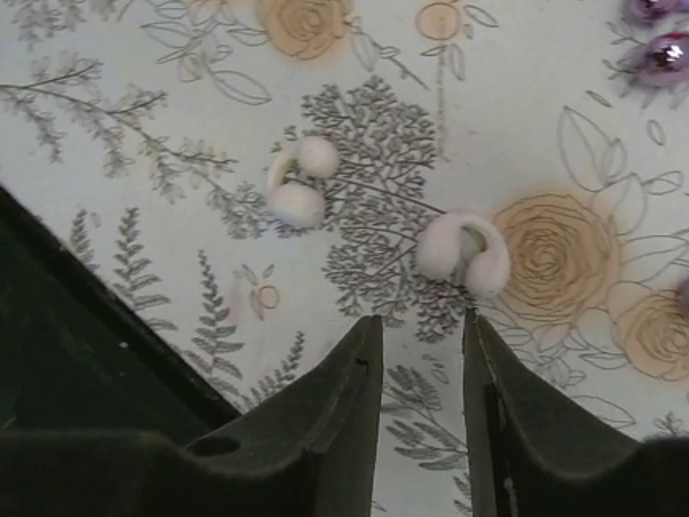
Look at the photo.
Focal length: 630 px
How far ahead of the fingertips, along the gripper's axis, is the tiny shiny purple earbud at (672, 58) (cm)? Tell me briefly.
About 6 centimeters along the axis.
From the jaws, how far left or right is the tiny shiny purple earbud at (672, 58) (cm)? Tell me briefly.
Best guess: 6 centimeters right.
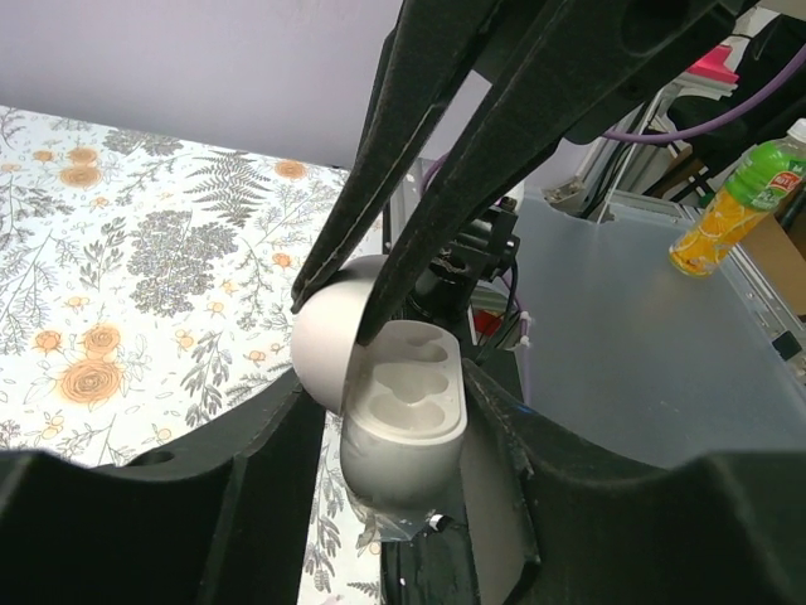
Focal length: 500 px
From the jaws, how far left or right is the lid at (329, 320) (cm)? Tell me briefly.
Best guess: 1 centimeter left.
